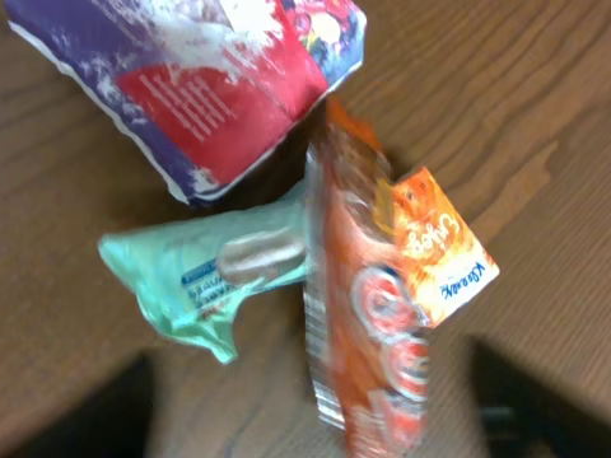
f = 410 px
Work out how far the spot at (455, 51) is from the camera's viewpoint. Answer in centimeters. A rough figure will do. 27 cm
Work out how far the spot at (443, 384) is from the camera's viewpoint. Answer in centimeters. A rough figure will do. 24 cm
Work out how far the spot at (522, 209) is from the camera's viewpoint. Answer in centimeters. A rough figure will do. 27 cm
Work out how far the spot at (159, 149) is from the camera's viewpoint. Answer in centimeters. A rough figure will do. 18 cm
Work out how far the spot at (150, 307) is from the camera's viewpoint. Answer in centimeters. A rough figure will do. 19 cm
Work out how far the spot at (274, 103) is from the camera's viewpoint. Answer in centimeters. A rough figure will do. 19 cm
